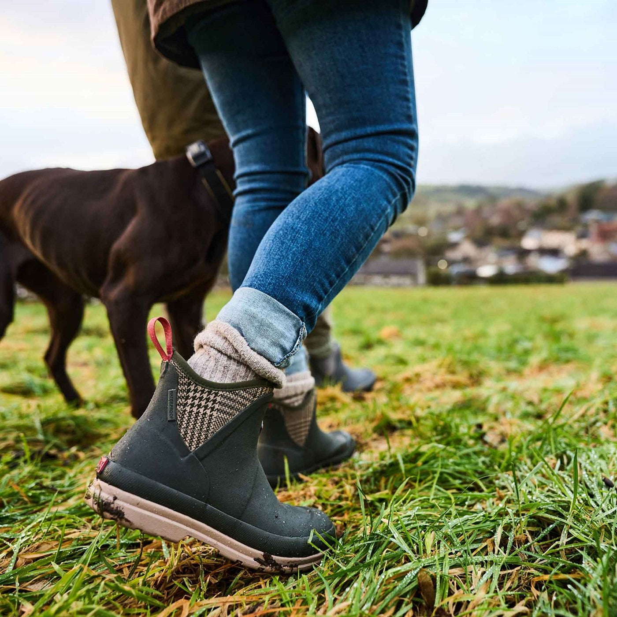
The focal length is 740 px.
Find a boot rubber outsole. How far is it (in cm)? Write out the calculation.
Position in the image: (183, 529)
Opposite edges: (87, 493), (305, 569)
Size in pixels = √((305 - 87)² + (569 - 493)²) = 231 px
Real size ≈ 26.3 cm
Depth = focal length · real size / size in pixels = 740 · 26.3 / 231 = 84.3 cm
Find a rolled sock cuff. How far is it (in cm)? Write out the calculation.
Position in the image: (237, 350)
Opposite edges: (203, 328), (284, 380)
Size in pixels = √((284 - 203)² + (380 - 328)²) = 96 px
Real size ≈ 11.2 cm
Depth = focal length · real size / size in pixels = 740 · 11.2 / 96 = 86.3 cm
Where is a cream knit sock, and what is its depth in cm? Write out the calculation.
Position in the image: (230, 358)
Opposite edges: (194, 343), (284, 381)
Size in pixels = √((284 - 194)² + (381 - 343)²) = 98 px
Real size ≈ 11.5 cm
Depth = focal length · real size / size in pixels = 740 · 11.5 / 98 = 86.8 cm
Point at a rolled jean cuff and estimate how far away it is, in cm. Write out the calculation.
Position in the image: (265, 325)
Opposite edges: (231, 297), (296, 351)
Size in pixels = √((296 - 231)² + (351 - 297)²) = 85 px
Real size ≈ 10.0 cm
Depth = focal length · real size / size in pixels = 740 · 10.0 / 85 = 87.1 cm
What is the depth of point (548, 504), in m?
0.910
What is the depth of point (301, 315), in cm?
90.2
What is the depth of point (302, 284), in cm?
89.5
